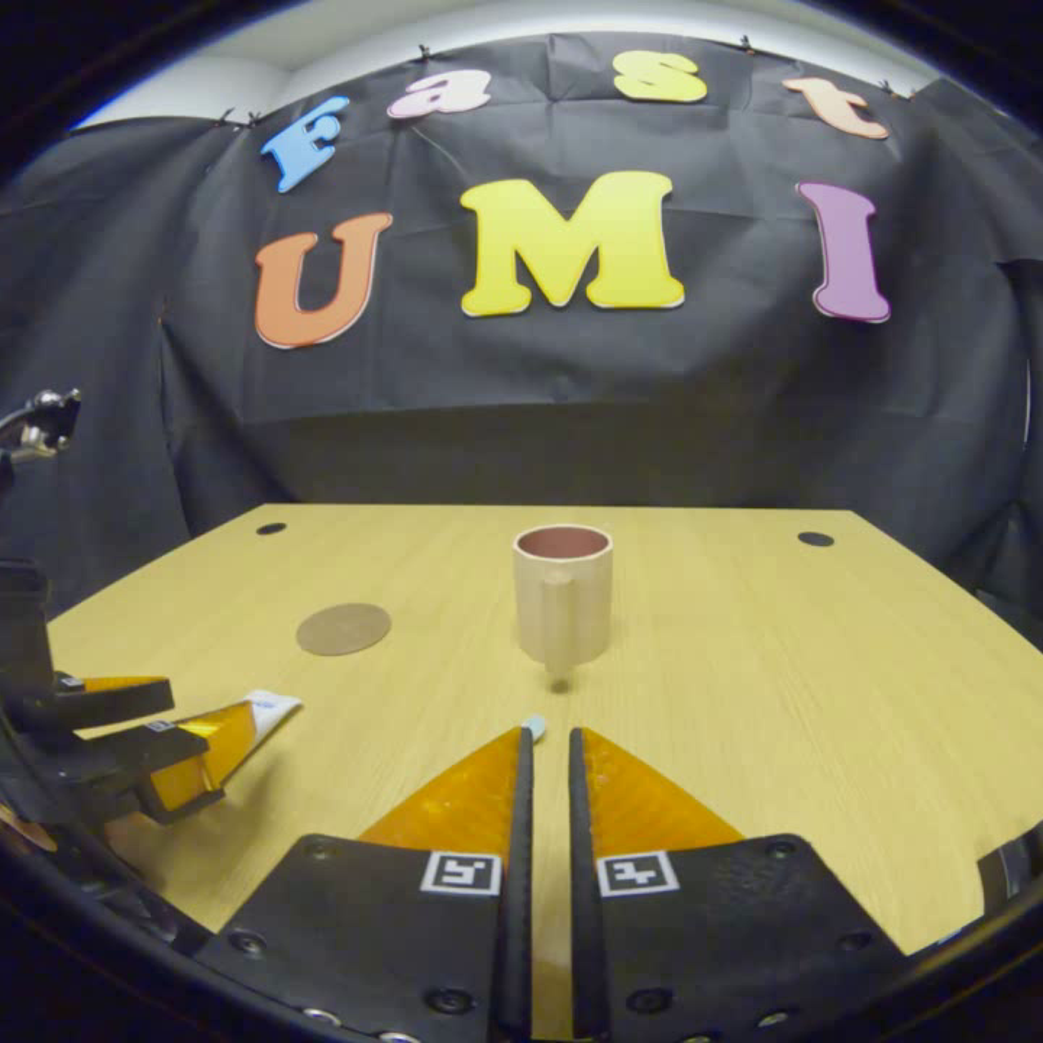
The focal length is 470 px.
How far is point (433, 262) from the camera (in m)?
0.652
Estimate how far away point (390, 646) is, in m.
0.351
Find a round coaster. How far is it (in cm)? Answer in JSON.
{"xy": [342, 627], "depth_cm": 37.5}
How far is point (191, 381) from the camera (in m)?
0.733
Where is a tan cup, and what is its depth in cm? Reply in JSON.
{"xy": [574, 559], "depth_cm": 29.0}
